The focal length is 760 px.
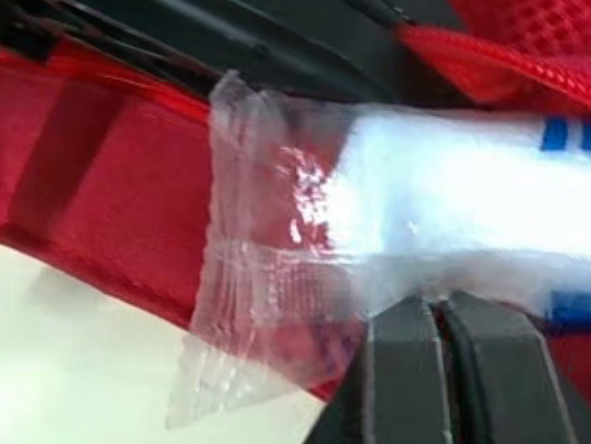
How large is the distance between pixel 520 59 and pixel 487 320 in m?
0.039

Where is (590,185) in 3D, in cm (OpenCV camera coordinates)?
(3.8, -0.5, 9.5)

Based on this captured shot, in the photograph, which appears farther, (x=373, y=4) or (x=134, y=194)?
(x=134, y=194)

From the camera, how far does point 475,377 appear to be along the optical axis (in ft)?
0.231

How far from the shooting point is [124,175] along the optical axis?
0.540 ft

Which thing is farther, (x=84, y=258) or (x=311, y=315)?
(x=84, y=258)

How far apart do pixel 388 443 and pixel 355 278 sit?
0.038 m

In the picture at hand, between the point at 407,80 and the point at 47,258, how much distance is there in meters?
0.090

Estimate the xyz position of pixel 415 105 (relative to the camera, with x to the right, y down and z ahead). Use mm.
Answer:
(17, -16, 109)

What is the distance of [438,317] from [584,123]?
0.034 meters

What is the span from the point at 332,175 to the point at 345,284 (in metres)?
0.014

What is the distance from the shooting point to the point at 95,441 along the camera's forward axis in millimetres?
146

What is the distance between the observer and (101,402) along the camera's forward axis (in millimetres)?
149

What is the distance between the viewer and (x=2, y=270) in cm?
16.7

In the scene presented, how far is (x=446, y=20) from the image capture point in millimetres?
115

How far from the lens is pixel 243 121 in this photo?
10.6 cm

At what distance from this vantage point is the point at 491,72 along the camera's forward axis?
0.108m

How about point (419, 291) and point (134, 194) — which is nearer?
point (419, 291)

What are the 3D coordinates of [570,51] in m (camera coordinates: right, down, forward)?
(0.047, -0.029, 0.130)

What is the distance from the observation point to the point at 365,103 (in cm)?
10.7
